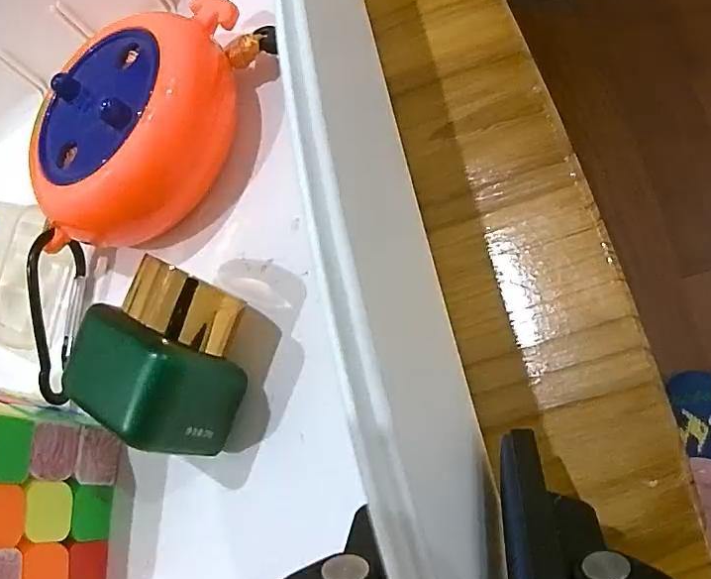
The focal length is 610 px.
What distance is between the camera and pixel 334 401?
0.152m

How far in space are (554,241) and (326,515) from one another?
0.290 feet

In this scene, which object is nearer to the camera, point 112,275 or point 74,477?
point 74,477

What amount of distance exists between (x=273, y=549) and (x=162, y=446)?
40mm

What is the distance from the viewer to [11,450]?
0.457 ft

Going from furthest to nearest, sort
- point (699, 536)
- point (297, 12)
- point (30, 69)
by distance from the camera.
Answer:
point (30, 69)
point (699, 536)
point (297, 12)

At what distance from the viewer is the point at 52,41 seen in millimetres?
220

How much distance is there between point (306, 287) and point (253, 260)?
0.065ft

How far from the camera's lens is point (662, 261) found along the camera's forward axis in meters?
0.733

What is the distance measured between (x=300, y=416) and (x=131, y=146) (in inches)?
3.38

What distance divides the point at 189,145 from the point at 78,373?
0.223 ft

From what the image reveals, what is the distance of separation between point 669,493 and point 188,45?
17.3cm

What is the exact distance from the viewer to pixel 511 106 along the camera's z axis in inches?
6.18

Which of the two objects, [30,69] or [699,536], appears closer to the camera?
[699,536]

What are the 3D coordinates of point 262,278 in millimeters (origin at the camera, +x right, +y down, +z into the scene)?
(-26, -3, 170)

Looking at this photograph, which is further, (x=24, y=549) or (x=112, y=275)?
(x=112, y=275)

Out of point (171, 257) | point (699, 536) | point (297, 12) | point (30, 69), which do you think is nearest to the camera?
point (297, 12)

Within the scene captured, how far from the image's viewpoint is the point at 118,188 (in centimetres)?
16.1

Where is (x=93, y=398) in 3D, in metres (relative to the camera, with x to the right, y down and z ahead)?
(-0.064, 0.025, 0.136)

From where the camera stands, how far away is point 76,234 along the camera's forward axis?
0.174 metres

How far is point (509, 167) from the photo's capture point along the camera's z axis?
6.00 inches

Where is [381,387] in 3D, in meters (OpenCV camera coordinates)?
(0.003, 0.010, 0.063)

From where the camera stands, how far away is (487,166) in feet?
0.509
